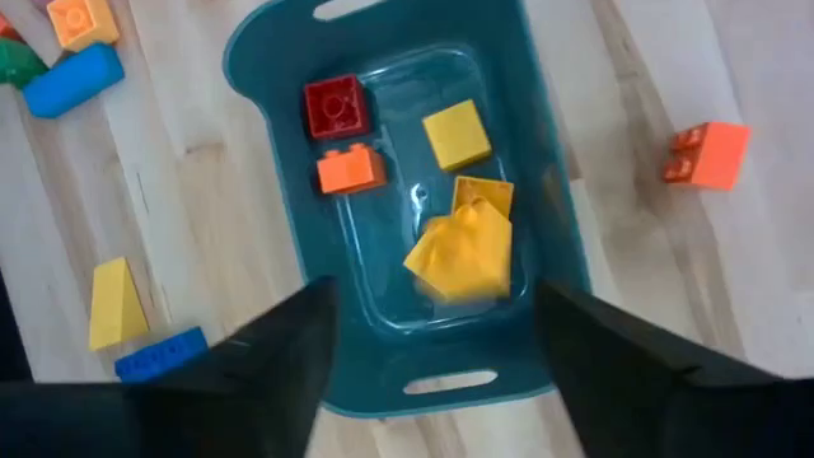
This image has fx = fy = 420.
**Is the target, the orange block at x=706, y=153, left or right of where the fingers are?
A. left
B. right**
B

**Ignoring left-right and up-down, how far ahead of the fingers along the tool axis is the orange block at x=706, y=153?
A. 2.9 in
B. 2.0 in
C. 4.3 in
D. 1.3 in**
C

